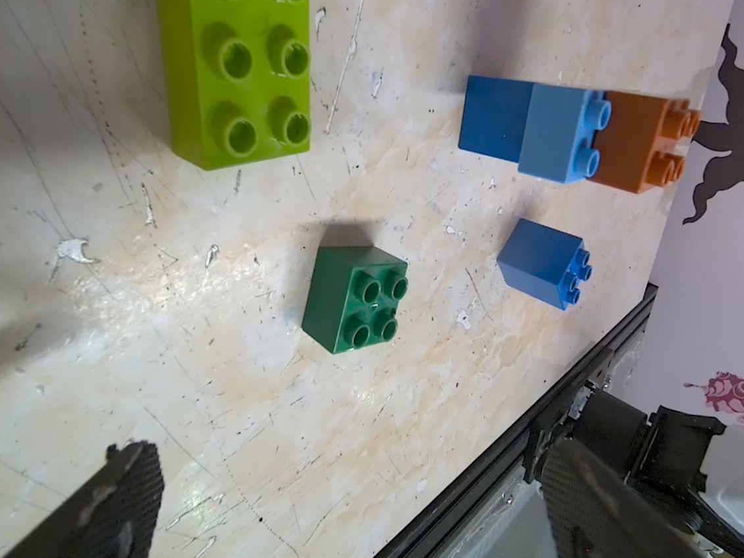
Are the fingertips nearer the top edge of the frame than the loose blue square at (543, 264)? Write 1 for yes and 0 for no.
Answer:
0.
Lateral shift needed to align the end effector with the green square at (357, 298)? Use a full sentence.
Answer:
The left-right offset of the green square at (357, 298) with respect to the end effector is 0.003 m right.
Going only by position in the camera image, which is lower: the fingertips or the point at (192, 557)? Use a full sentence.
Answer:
In the camera image, the point at (192, 557) appears lower than the fingertips.
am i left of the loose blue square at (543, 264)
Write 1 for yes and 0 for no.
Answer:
1
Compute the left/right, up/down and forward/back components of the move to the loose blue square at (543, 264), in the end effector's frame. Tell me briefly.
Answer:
It's 0.114 m right, 0.050 m down and 0.156 m forward.
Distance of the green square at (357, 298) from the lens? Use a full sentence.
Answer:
The photo places the green square at (357, 298) at a depth of 0.155 m.
